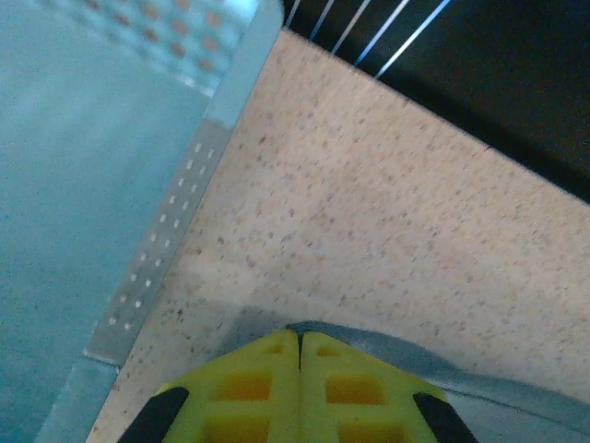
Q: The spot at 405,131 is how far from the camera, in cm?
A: about 25.1 centimetres
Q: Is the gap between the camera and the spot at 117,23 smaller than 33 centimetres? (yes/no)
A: yes
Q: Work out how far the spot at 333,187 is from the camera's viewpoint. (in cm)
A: about 22.4 centimetres
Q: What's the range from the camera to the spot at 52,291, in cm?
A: about 16.3 centimetres
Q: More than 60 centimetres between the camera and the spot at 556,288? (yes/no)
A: no
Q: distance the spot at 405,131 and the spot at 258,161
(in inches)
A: about 4.3 inches
